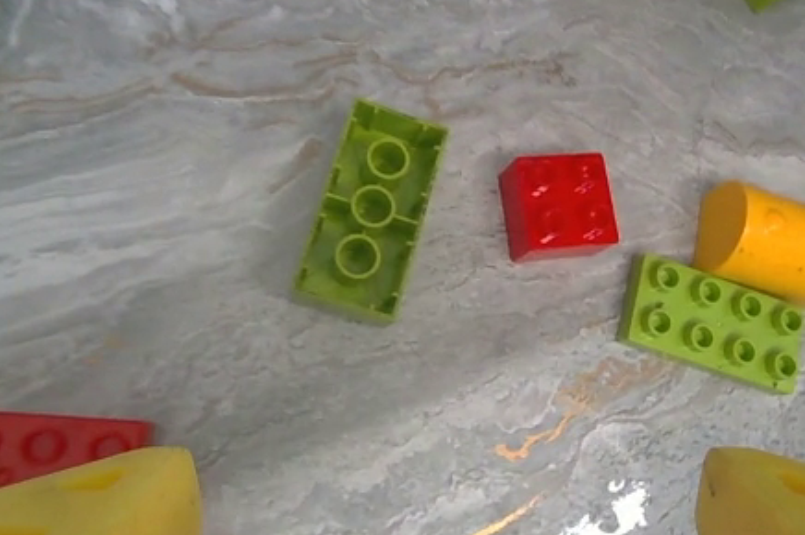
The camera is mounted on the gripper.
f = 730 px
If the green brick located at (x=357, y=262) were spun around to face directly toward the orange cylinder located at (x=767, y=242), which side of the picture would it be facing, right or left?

Right.

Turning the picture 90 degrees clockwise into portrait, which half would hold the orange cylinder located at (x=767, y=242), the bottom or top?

Bottom.

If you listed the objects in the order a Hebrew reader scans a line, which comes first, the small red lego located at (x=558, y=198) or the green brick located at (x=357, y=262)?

The small red lego.

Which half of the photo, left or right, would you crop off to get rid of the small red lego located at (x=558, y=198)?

Right.

